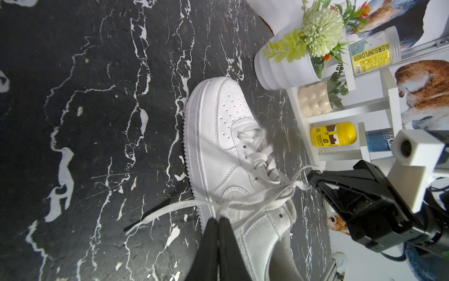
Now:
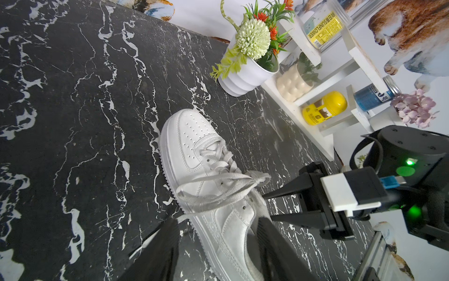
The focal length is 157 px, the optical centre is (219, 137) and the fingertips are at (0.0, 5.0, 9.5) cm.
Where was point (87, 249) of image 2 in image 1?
[72, 208]
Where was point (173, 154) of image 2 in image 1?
[204, 125]
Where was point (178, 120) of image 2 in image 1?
[220, 87]
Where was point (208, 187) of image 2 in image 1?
[238, 178]
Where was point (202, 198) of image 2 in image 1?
[227, 188]
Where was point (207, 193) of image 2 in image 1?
[235, 184]
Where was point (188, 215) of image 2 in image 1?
[203, 202]
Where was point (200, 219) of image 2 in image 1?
[215, 210]
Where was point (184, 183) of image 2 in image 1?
[210, 164]
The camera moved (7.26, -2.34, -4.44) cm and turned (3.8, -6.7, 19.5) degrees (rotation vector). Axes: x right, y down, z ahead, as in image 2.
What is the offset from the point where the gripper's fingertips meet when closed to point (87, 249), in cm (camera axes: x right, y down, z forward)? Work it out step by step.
Same point in image 1: (72, 208)
Lens distortion: small
Without the rotation = (72, 208) rotated by (-3.8, 6.7, -19.5) degrees = (129, 255)
Shift in x = 129 − 87 = 42 px
Pixels from centre = 129 − 219 = -90 px
Depth = (focal length × move right − pixels from centre × move ahead) ÷ shift = (157 × 7.26 − (-90) × (-4.44)) ÷ 42 = (1139.82 − 399.6) ÷ 42 = 740.22 ÷ 42 = 17.6 cm
Right of the camera ≈ -14.9 cm
Down from the camera ≈ 11.9 cm
From the fingertips = (right, down, depth) − fingertips = (-14.9, 11.9, 17.6) − (0.0, 5.0, 9.5) = (-14.9, 6.9, 8.1) cm
If I closed now, would that point be between the fingertips? no
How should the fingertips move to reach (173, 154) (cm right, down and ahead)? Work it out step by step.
Same point in image 1: (204, 125)
Lens distortion: small
Without the rotation = (204, 125) rotated by (-3.8, 6.7, -19.5) degrees = (221, 138)
Shift in x = 221 − 173 = 48 px
Pixels from centre = 221 − 219 = 2 px
Depth = (focal length × move right − pixels from centre × move ahead) ÷ shift = (157 × 7.26 − 2 × (-4.44)) ÷ 48 = (1139.82 − (-8.88)) ÷ 48 = 1148.7 ÷ 48 = 23.9 cm
Right of the camera = (x − centre x) × depth ÷ focal length = (173 − 219) × 23.9 ÷ 157 = -7.0 cm
Down from the camera = (y − centre y) × depth ÷ focal length = (154 − 137) × 23.9 ÷ 157 = 2.6 cm
From the fingertips = (right, down, depth) − fingertips = (-7.0, 2.6, 23.9) − (0.0, 5.0, 9.5) = (-7.0, -2.4, 14.4) cm
If I closed now, would that point be between the fingertips? no
